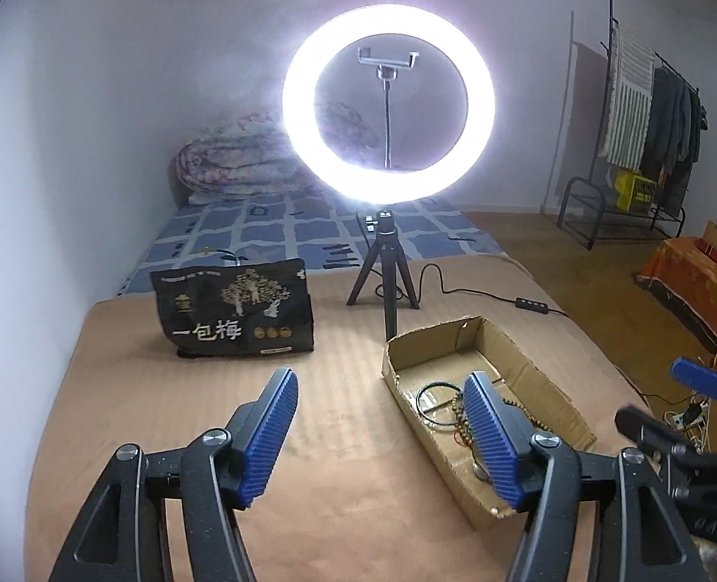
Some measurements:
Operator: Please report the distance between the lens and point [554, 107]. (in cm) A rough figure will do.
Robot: Point [554, 107] has a depth from the camera of 151 cm.
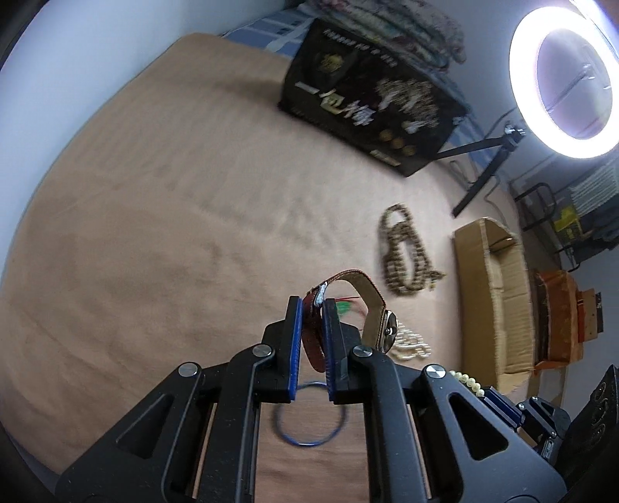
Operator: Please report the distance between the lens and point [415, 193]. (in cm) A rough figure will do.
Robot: Point [415, 193] has a depth from the camera of 33 cm.
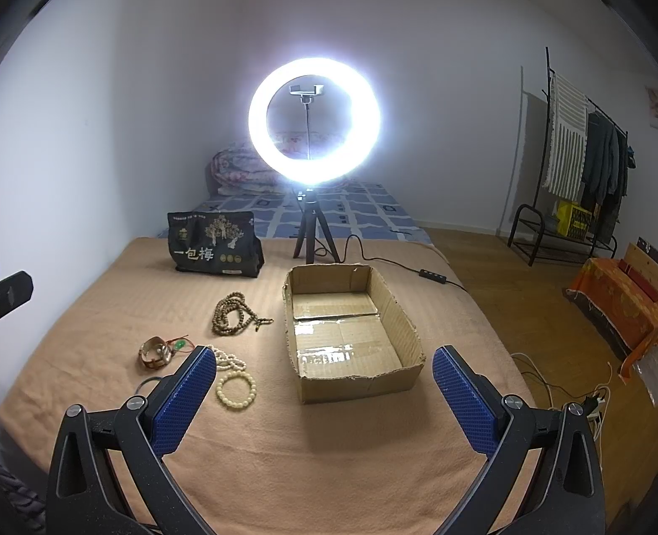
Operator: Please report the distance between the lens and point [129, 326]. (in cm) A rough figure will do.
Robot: Point [129, 326] has a depth from the camera of 38 cm.
